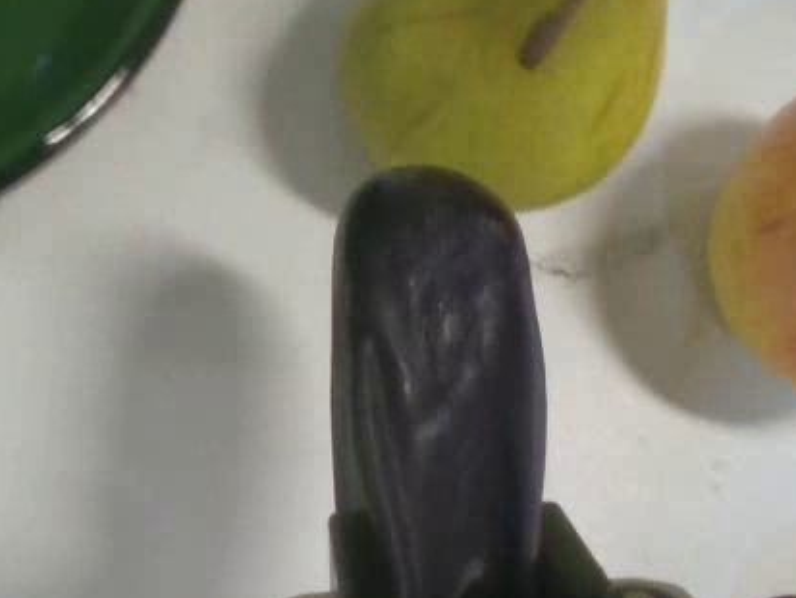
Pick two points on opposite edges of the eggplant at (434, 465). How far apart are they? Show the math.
Real size ≈ 3.0 cm
Endpoints: (336, 471), (542, 459)
Size in pixels = √((542 − 336)² + (471 − 459)²) = 206 px
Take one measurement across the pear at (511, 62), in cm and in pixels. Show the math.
Real size ≈ 6.9 cm
Endpoints: (342, 62), (662, 62)
Size in pixels = 662 − 342 = 320 px
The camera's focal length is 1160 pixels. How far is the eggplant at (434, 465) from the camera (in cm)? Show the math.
Depth = focal length × real size ÷ size in pixels = 1160 × 3.0 ÷ 206 = 16.9 cm
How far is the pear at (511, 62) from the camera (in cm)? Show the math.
Depth = focal length × real size ÷ size in pixels = 1160 × 6.9 ÷ 320 = 25.0 cm
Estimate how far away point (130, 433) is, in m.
0.278
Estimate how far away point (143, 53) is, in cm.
26.1
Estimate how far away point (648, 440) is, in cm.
30.5
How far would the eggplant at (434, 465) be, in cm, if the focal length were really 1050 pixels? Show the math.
Depth = focal length × real size ÷ size in pixels = 1050 × 3.0 ÷ 206 = 15.3 cm
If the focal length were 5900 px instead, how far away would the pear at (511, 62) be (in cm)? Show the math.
Depth = focal length × real size ÷ size in pixels = 5900 × 6.9 ÷ 320 = 127.2 cm
